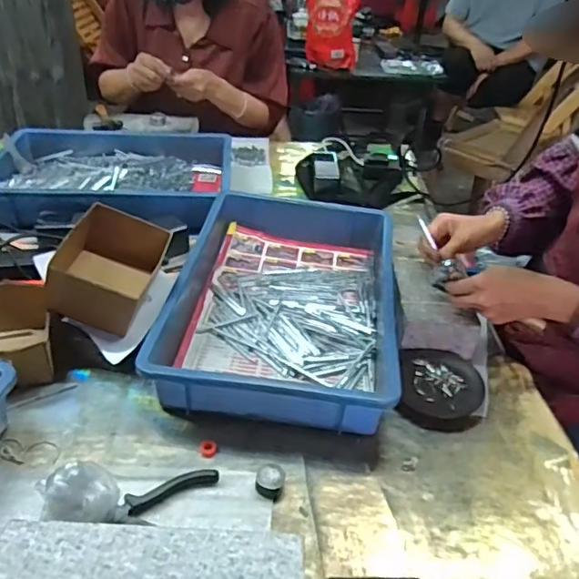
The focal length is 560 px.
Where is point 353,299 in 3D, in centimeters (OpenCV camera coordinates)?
(9.7, 1.6, 83.9)

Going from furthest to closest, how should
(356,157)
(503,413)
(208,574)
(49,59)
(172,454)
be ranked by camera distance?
(49,59) > (356,157) > (503,413) > (172,454) > (208,574)

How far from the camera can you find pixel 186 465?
0.604m

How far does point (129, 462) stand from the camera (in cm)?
60.0

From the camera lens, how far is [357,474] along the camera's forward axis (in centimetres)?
60.8

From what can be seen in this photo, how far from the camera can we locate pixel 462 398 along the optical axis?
69.8cm

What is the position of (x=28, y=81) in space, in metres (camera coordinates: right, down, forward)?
(-0.947, -0.755, 2.026)

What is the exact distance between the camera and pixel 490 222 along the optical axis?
0.822m

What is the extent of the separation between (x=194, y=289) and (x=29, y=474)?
1.058ft

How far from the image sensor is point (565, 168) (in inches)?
34.95

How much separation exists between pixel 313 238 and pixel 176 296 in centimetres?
35.4

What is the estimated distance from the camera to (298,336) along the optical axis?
2.496 ft

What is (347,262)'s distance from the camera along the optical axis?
0.947 meters

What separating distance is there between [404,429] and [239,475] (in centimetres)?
20.3

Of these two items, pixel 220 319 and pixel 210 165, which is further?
pixel 210 165

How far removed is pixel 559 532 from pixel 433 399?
198 mm

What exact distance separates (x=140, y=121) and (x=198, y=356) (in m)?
0.773

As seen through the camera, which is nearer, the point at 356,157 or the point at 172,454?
the point at 172,454

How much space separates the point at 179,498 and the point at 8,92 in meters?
1.923

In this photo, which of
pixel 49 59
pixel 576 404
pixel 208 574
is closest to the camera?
pixel 208 574

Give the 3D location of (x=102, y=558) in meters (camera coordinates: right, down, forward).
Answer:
(-0.146, 0.210, 0.435)

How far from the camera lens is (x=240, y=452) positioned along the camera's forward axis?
626 mm

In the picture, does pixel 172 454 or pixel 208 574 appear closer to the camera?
pixel 208 574
